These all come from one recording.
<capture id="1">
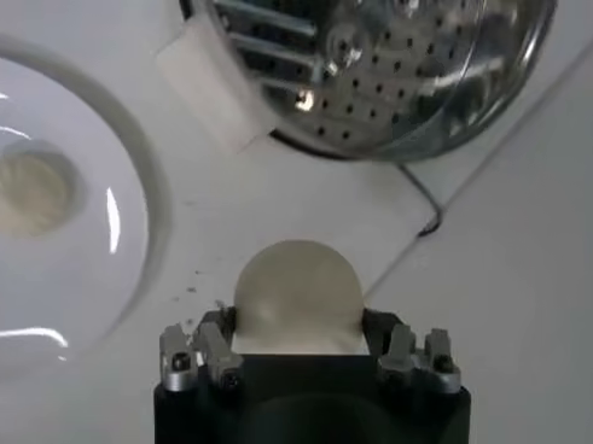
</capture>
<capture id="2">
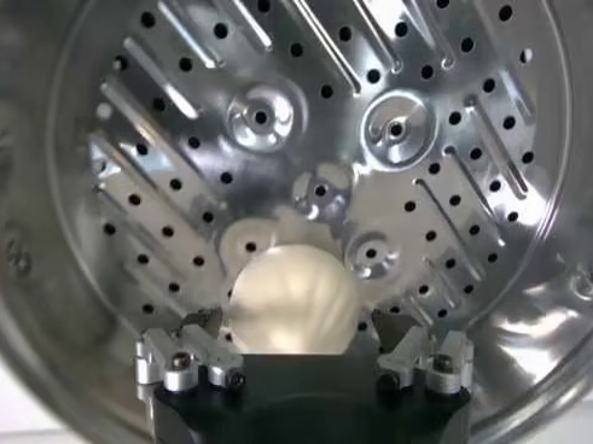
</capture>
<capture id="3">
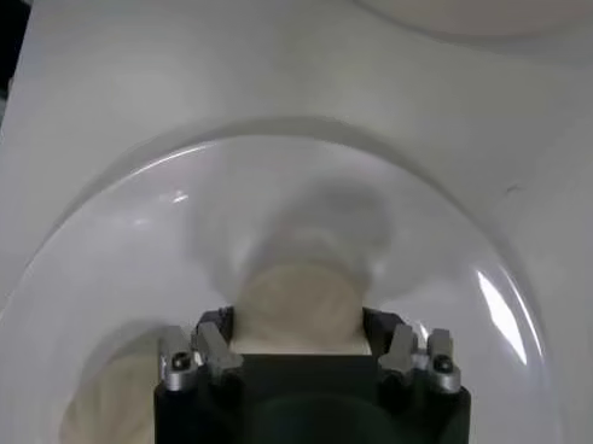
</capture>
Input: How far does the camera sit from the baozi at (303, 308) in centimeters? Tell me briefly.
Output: Somewhere near 23.5 cm.
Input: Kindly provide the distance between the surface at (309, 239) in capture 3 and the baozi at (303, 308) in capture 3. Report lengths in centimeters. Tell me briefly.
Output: Around 4.1 cm.
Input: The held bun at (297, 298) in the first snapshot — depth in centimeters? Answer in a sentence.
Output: It's roughly 23.4 cm from the lens.
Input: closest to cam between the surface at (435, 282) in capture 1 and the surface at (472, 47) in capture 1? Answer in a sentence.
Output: The closer one is the surface at (472, 47) in capture 1.
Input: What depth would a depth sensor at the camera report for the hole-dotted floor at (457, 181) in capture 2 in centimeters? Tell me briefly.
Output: Maybe 23.0 cm.
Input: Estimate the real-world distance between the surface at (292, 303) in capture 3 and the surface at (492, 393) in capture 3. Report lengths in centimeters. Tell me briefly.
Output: Approximately 12.9 cm.
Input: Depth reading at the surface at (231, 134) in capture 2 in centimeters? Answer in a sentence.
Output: Its depth is about 20.6 cm.
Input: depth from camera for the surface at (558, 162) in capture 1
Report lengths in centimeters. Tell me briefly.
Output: Roughly 67.0 cm from the viewpoint.
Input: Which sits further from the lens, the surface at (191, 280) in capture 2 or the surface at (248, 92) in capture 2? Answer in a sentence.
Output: It's the surface at (191, 280) in capture 2.
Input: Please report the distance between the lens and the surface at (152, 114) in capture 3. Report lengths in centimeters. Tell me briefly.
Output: Approximately 25.8 cm.
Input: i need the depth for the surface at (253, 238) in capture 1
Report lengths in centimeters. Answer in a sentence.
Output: The depth is 49.0 cm.
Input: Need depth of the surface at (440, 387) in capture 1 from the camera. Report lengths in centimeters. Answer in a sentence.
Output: That's 14.9 cm.
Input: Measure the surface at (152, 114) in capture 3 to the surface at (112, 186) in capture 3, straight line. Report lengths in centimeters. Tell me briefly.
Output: 6.1 cm or so.
